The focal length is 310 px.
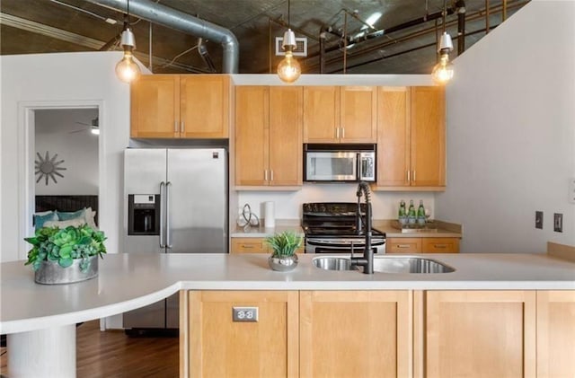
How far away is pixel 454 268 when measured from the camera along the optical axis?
163 centimetres

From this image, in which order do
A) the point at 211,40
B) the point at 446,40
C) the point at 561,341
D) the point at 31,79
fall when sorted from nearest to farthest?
1. the point at 561,341
2. the point at 446,40
3. the point at 31,79
4. the point at 211,40

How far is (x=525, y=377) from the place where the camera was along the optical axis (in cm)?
140

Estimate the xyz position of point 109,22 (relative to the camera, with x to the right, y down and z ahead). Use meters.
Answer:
(-2.08, -1.94, 3.67)

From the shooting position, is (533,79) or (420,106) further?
(420,106)

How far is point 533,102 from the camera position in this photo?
6.91 feet

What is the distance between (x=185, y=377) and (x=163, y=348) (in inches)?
53.7

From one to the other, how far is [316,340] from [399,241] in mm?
1949

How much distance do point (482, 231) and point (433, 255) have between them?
1.08 metres

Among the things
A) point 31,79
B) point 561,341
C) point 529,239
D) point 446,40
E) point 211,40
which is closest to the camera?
point 561,341

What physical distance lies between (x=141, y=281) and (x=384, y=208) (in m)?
2.97

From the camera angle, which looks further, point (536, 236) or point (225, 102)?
point (225, 102)

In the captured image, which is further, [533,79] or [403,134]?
[403,134]

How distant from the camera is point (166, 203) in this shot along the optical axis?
2.88 metres

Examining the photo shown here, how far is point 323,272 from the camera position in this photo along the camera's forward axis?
1.54m

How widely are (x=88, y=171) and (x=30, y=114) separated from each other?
3.32 meters

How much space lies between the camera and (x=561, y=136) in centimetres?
190

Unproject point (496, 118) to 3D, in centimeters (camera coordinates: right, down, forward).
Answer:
(167, -56, 251)

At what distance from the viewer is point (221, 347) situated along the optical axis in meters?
1.44

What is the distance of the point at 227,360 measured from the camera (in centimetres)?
144

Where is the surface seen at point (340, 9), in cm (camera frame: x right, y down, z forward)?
(57, -194, 339)

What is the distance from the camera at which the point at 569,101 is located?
6.07 feet

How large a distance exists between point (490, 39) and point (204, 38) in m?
2.88
